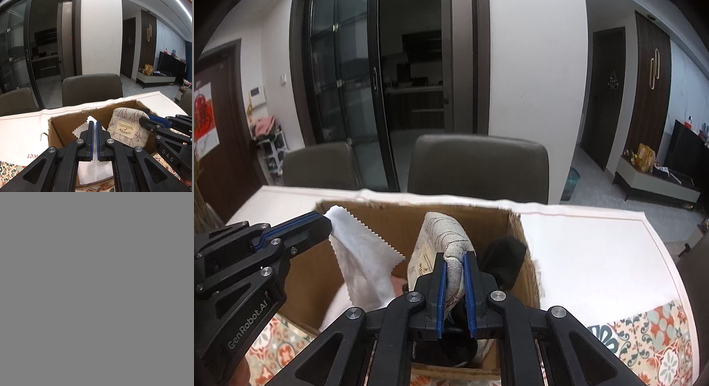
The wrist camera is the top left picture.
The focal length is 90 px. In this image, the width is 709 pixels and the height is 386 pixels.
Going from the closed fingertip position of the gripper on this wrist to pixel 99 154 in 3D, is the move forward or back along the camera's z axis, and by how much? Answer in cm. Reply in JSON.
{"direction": "back", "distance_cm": 6.5}

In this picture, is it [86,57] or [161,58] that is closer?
[86,57]

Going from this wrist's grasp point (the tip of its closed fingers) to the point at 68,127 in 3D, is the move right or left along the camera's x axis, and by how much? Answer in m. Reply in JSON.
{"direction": "left", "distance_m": 0.063}

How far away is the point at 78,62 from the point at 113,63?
50.6 cm

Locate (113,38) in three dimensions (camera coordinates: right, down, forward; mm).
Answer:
(242, -800, 1055)

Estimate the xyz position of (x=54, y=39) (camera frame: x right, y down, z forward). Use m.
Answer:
(-1.427, -2.005, 2.479)

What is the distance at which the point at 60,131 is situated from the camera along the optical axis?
0.20 metres

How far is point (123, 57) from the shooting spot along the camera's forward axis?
295.0cm

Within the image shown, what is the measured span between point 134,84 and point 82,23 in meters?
2.15

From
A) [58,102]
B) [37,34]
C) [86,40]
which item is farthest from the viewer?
[37,34]

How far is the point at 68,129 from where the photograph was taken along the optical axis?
0.20m

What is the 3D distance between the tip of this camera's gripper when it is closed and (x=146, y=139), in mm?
108

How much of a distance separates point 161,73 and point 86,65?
8.398 ft

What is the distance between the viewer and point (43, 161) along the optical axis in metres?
0.05

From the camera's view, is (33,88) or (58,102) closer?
(33,88)

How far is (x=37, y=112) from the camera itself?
1.299ft

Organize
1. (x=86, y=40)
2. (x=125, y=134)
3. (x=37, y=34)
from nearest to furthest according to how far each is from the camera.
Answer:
(x=125, y=134)
(x=86, y=40)
(x=37, y=34)

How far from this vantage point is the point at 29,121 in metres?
0.34

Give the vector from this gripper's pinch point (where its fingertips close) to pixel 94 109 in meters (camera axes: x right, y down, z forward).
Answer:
(-0.002, -0.011, 0.074)

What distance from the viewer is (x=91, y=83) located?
526 millimetres

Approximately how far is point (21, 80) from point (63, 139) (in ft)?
4.78

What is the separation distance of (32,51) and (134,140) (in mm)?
3740

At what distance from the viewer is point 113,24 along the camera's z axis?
942 millimetres

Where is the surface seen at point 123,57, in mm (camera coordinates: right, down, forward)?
(999, -1414, 2970)

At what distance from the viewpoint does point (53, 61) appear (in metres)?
2.68

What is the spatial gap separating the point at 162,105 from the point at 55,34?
11.088 ft

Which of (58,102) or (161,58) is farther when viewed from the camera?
(161,58)
